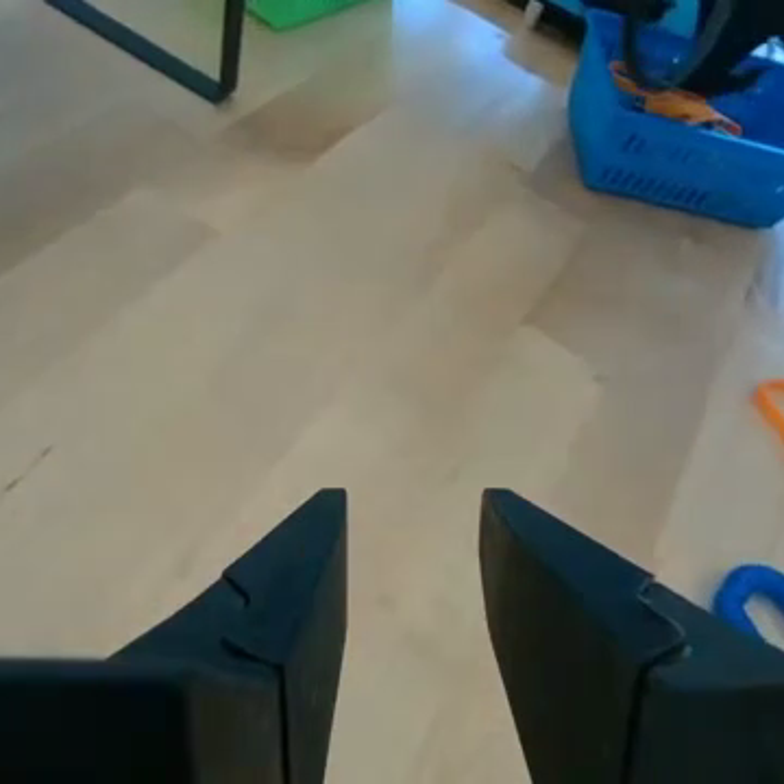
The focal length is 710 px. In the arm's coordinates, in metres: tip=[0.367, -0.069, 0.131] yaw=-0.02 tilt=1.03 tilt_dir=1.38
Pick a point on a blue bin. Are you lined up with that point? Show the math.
Blue bin: at (743, 177)
Spot straight below the gripper: (260, 725)
Offset right in the picture ≈ 0.246 m
Offset up in the picture ≈ 0.292 m
Picture right, in the arm's axes = (cos(yaw), sin(yaw)) = (cos(-0.02), sin(-0.02)) = (1.000, -0.020)
Picture up, in the arm's axes = (-sin(yaw), cos(yaw)) = (0.020, 1.000)
Move = offset right × picture right + offset up × picture up = 0.246 × (1.000, -0.020) + 0.292 × (0.020, 1.000) = (0.252, 0.287) m
Target = tip + move = (0.367, -0.069) + (0.252, 0.287) = (0.619, 0.218) m
Distance to move = √(0.252² + 0.287²) = 0.382 m
Lined up (within 0.02 m)? 0.382 ≥ 0.02, so no
